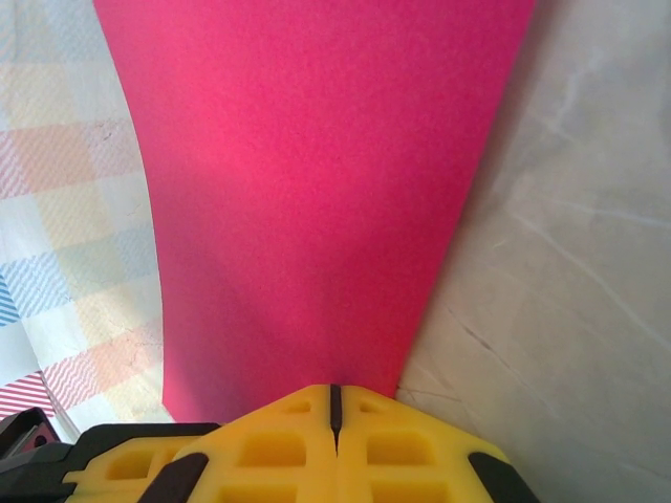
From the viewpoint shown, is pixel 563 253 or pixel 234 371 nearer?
pixel 563 253

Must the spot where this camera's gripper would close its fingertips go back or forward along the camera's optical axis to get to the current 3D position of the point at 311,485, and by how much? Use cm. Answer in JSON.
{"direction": "back", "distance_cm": 3.8}

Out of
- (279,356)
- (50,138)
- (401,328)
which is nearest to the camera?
(401,328)

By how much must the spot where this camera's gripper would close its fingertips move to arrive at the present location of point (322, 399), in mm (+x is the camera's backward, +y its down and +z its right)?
(11, -6, -3)

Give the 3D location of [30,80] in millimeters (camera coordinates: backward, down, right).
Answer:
(-180, -77, -132)

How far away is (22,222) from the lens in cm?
31.0

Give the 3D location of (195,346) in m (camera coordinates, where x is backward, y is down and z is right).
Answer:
(-0.145, 0.033, -0.048)

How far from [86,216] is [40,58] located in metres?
0.066

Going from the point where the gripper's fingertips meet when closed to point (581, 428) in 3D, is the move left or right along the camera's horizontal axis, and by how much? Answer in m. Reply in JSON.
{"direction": "right", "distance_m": 0.034}

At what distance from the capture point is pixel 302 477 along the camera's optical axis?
0.187ft

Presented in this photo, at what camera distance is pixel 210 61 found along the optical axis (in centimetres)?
8.5

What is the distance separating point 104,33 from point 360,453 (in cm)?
12.7

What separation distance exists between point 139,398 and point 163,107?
186mm

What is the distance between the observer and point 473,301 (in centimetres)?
6.3

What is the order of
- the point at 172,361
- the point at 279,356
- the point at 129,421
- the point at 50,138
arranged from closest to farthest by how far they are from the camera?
the point at 279,356 → the point at 172,361 → the point at 50,138 → the point at 129,421

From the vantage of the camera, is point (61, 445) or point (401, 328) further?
point (61, 445)

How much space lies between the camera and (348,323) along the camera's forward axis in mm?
84

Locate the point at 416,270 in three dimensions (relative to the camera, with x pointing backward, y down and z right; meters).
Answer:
(-0.068, 0.003, 0.014)

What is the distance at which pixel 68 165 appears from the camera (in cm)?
18.3

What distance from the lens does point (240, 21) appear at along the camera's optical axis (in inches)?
2.98

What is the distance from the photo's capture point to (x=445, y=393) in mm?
73

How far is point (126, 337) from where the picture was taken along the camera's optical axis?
20.9 cm

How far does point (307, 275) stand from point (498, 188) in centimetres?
4.4

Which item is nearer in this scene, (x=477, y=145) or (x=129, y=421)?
(x=477, y=145)

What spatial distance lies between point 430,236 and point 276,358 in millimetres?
62

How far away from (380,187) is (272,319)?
50mm

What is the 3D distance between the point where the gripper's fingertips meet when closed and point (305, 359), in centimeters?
1.4
